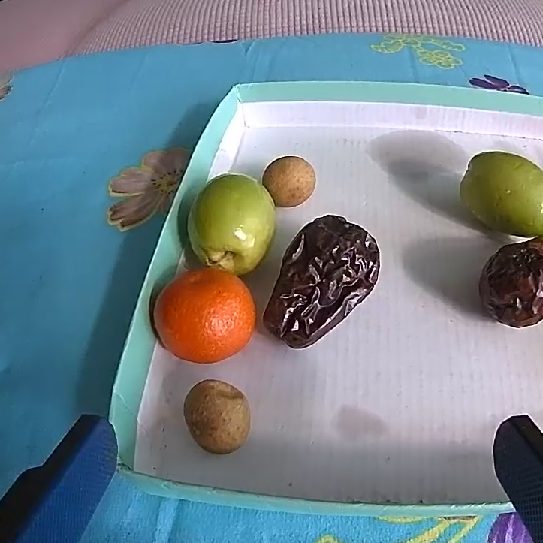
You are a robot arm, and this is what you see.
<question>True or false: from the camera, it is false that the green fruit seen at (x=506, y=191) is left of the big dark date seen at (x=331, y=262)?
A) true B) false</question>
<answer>A</answer>
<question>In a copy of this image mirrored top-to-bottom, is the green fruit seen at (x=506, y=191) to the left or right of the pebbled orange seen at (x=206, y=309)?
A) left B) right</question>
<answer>B</answer>
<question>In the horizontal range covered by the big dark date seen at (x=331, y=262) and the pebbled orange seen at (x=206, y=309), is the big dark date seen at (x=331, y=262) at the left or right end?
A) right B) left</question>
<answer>A</answer>
